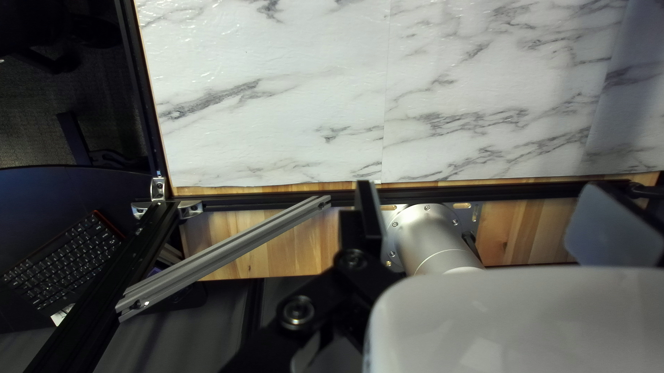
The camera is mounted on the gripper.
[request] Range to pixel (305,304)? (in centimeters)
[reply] About 9 centimeters from the camera.
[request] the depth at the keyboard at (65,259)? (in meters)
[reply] 0.77 meters.
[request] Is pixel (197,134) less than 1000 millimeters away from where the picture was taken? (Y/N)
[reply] Y
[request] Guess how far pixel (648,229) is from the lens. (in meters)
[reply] 0.11 meters or so.
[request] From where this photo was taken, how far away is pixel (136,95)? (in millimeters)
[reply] Looks like 473 millimeters.
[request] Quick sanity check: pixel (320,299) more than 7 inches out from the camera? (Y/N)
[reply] N
